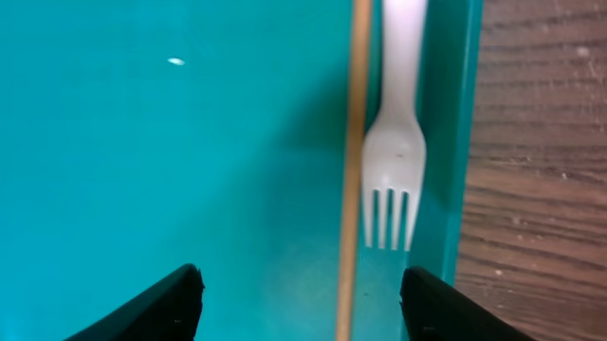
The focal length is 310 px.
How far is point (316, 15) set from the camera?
13.0cm

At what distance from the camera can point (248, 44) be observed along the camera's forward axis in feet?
0.46

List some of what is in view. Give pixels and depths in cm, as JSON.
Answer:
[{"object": "wooden stick", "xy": [356, 142], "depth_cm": 13.6}, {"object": "white plastic fork", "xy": [398, 162], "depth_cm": 12.9}]

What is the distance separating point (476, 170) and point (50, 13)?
225 millimetres

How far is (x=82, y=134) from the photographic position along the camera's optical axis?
0.17 m

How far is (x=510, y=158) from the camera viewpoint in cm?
12.5

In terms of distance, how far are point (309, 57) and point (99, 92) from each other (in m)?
0.12

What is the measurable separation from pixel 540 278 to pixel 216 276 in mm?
153

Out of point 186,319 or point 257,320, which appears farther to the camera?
point 257,320

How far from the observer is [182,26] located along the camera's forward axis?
14.5 cm

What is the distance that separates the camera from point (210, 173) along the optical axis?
0.16 meters

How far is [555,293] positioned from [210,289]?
16.4cm

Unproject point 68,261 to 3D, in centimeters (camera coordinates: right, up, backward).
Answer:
(-14.5, -5.8, -19.0)

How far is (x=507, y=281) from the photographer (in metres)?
0.14

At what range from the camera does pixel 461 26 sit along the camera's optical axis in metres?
0.12

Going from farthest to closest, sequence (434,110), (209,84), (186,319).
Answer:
(209,84) → (434,110) → (186,319)

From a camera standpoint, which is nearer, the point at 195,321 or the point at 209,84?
the point at 195,321

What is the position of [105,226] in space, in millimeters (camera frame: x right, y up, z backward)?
(-114, -34, -178)
